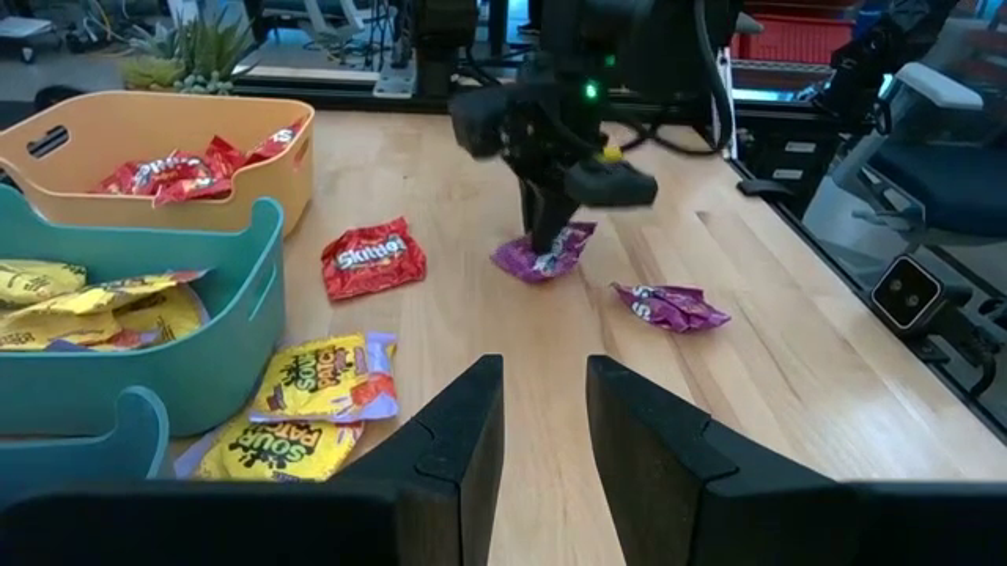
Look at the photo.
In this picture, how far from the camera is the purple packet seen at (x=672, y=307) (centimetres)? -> 37.0 centimetres
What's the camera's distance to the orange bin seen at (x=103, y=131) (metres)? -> 0.446 metres
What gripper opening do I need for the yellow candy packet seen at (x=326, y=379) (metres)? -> 0.072 metres
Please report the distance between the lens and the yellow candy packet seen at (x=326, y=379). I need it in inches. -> 11.6 inches
